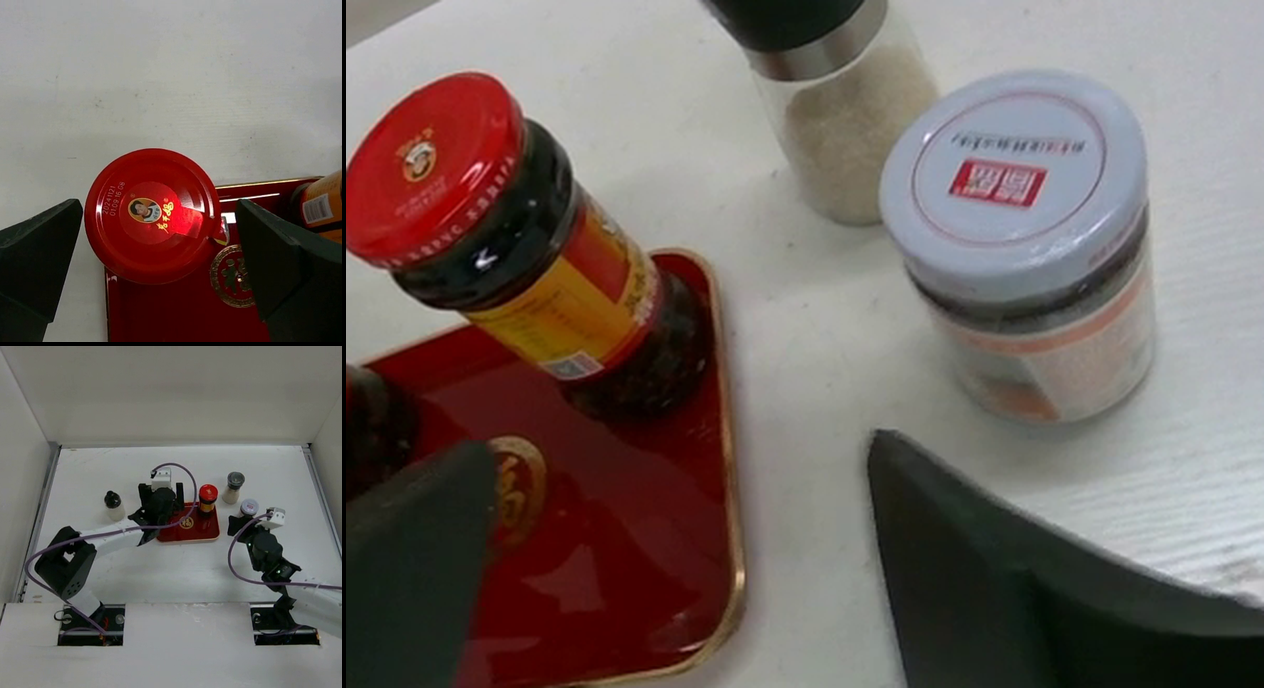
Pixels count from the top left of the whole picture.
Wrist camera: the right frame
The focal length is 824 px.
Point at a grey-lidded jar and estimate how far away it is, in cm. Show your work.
Position in the image: (1017, 183)
Edge pixels: (903, 254), (1146, 242)
Span in pixels = sqrt((1146 - 903)^2 + (254 - 242)^2) = 243 px
Real span ≈ 5.6 cm
Depth = focal length * real span / span in pixels = 824 * 5.6 / 243 = 19.0 cm
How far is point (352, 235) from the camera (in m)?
0.231
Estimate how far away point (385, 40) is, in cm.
59.8
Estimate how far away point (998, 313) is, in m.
0.198
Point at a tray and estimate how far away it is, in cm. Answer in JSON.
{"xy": [642, 591], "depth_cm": 29.3}
